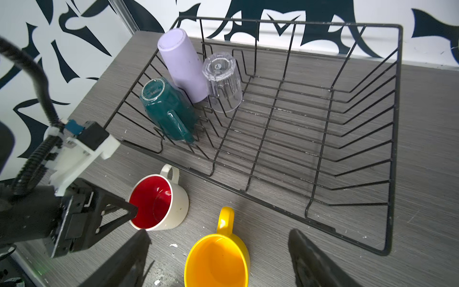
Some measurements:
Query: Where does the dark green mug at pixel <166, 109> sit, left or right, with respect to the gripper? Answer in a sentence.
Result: The answer is left.
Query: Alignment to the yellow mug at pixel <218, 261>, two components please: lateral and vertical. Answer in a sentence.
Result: Slide 0.1 cm right and 20.4 cm down.
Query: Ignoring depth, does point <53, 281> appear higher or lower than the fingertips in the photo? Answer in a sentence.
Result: Point <53, 281> is lower in the photo.
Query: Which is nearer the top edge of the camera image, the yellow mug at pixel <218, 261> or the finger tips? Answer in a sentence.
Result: The finger tips are closer to the top edge than the yellow mug at pixel <218, 261>.
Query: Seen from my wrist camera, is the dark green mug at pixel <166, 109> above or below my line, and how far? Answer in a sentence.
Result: Jog 1.1 cm up.
